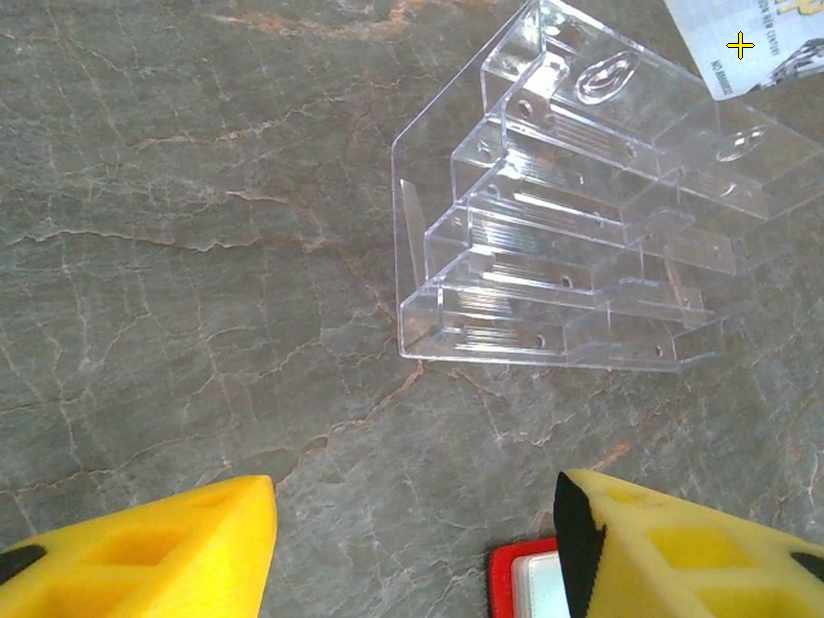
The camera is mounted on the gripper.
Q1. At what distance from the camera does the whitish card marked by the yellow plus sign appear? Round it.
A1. It's about 7 inches away.

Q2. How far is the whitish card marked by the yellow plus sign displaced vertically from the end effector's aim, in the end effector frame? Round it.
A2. 3 inches up in the wrist view.

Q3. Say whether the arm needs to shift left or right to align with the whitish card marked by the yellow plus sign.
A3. The answer is right.

